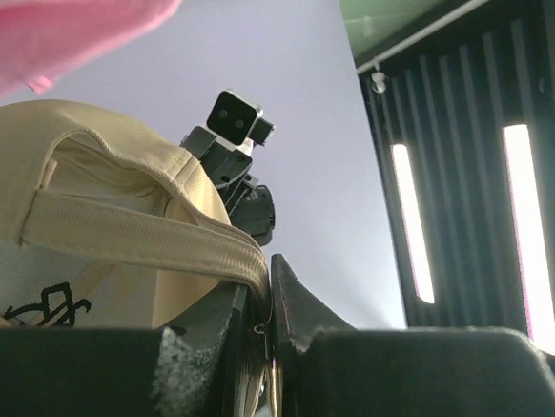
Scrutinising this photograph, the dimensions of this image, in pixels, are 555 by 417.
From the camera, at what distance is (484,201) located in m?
2.01

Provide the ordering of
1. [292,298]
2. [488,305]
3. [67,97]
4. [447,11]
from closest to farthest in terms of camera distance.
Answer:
[292,298] → [67,97] → [447,11] → [488,305]

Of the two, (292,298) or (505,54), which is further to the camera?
(505,54)

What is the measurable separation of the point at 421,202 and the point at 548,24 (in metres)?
1.19

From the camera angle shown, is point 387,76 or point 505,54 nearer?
point 505,54

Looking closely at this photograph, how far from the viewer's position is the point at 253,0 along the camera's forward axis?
88.5 centimetres

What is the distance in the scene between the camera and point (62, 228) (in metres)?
0.10

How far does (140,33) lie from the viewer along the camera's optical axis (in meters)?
0.36

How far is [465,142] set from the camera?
2.04 m

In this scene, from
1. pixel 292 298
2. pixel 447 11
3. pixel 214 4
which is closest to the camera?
pixel 292 298

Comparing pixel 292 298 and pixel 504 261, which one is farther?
pixel 504 261

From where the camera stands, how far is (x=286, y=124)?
90.6cm

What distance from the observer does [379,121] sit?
2752 mm

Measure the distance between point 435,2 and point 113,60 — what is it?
1759 mm

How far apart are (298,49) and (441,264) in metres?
1.94

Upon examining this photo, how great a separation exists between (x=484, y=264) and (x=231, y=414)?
2.35 m

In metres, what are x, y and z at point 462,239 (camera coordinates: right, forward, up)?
(1.094, 2.192, -0.186)

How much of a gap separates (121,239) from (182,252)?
0.02 metres

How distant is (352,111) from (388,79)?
5.898ft

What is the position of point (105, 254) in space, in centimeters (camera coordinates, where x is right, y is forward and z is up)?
(-4.7, 10.0, -1.3)

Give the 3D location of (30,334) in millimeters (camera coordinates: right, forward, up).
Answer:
(-23, 33, -12)

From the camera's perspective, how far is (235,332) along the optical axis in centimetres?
7.4

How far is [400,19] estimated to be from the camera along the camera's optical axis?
2103 mm
